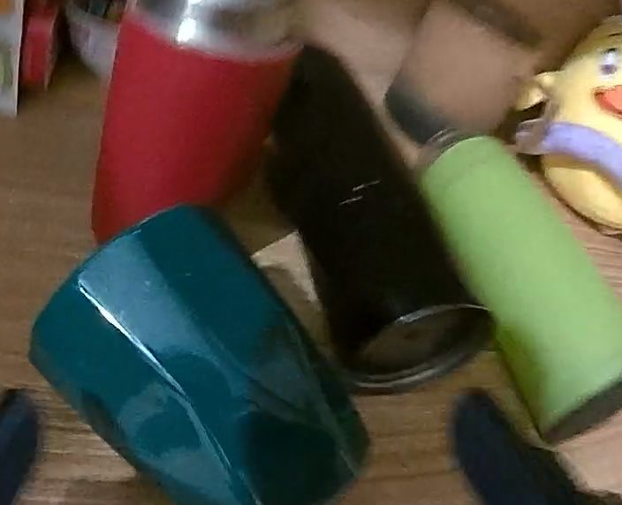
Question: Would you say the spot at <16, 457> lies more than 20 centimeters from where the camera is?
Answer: no

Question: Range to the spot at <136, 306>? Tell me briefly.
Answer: About 12.8 centimeters.

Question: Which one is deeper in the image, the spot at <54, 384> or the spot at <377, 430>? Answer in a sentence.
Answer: That's the spot at <377, 430>.

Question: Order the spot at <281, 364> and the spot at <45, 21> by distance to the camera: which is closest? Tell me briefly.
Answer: The spot at <281, 364>, it seems.

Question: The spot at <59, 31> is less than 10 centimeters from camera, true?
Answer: no

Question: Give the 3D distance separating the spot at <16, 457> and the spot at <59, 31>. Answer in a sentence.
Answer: It's about 25.8 centimeters.

